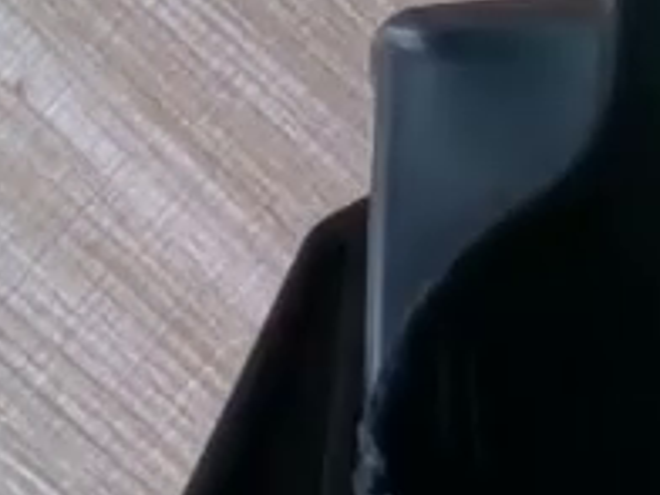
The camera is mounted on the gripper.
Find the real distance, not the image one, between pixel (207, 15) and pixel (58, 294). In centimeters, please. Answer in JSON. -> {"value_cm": 5.6}
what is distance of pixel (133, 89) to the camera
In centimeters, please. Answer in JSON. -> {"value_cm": 19.6}
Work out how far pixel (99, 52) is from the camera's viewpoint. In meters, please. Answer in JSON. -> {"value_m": 0.196}
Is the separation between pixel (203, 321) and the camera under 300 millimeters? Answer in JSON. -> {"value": true}
